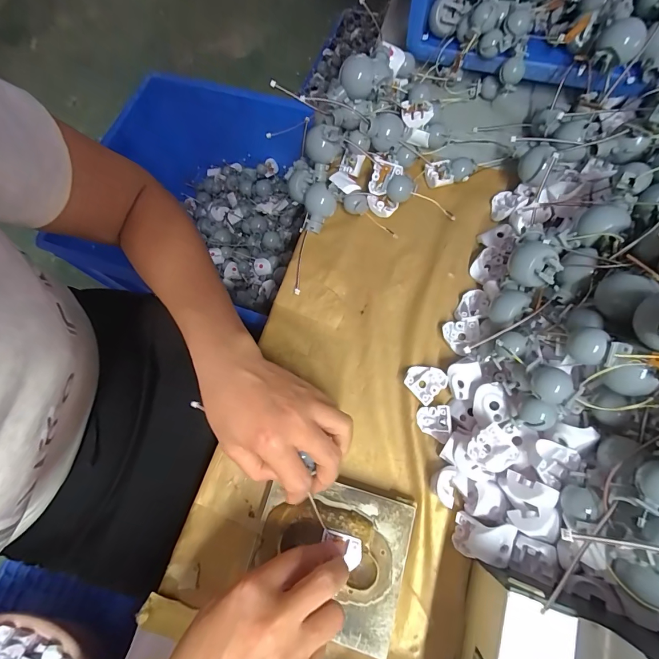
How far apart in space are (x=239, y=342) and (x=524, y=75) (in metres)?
0.434

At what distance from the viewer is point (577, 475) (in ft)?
0.823

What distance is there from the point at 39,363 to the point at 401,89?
458 millimetres

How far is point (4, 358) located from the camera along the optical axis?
0.707 ft

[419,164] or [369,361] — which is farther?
[419,164]

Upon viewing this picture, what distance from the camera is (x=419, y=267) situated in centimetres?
37.9

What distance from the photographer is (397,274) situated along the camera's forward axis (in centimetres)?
38.0

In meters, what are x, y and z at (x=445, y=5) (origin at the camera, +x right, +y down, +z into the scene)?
(0.128, -0.360, 0.409)

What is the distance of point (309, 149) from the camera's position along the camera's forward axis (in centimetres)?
39.5

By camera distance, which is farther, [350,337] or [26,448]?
[350,337]

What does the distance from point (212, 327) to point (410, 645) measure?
286mm

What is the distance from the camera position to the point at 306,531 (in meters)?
0.287

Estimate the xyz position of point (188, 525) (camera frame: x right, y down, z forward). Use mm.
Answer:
(-124, 172, 324)

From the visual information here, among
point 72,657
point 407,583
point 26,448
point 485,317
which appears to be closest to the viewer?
point 26,448

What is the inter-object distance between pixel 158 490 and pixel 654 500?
0.430 meters

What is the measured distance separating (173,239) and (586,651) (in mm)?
401

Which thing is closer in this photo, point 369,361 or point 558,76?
point 369,361

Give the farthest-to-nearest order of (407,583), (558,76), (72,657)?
1. (72,657)
2. (558,76)
3. (407,583)

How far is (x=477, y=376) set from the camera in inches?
12.27

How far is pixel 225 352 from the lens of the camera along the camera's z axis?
0.271 meters

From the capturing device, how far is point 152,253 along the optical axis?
31.6 cm

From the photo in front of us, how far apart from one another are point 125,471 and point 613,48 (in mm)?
648

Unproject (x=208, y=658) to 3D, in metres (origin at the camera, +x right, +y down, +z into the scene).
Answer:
(-0.067, 0.183, 0.205)
